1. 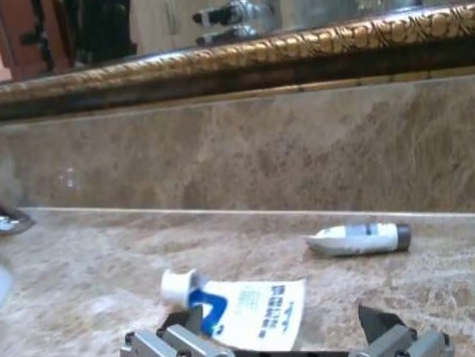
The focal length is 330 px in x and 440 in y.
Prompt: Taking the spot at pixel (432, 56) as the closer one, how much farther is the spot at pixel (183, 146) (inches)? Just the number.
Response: 6.1

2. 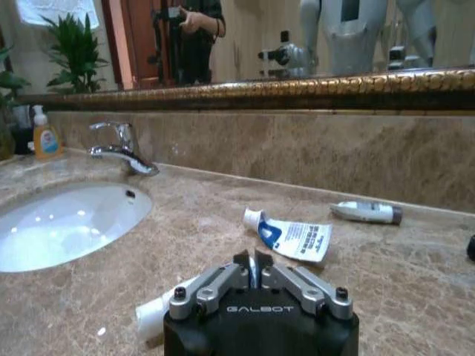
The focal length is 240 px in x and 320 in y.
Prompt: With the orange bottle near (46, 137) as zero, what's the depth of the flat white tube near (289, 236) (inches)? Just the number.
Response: -24.4

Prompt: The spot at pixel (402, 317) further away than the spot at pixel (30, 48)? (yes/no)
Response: No.

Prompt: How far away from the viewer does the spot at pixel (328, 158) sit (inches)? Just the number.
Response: 19.6

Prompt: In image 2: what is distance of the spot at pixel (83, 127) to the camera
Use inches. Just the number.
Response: 39.4

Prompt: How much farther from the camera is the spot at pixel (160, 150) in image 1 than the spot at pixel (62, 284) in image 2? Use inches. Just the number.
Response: 6.5

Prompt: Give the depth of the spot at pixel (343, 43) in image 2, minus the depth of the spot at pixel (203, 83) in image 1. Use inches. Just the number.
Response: 26.3

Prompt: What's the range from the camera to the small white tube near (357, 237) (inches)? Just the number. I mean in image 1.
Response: 13.2

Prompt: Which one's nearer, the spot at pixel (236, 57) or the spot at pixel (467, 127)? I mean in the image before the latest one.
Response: spot at pixel (467, 127)

